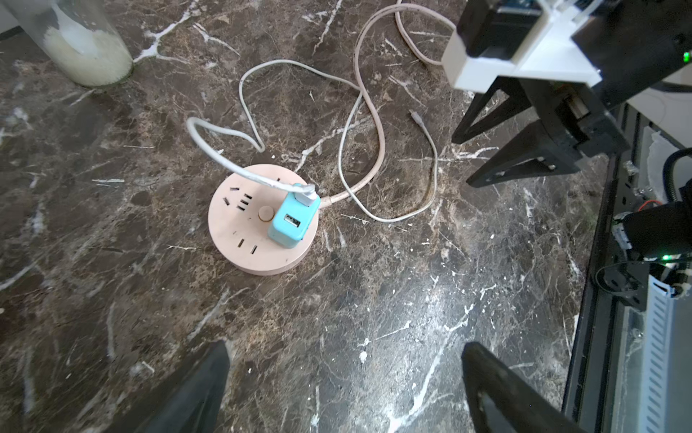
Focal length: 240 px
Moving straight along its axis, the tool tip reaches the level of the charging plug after 102 millimetres.
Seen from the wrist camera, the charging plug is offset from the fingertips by 37 millimetres to the left.
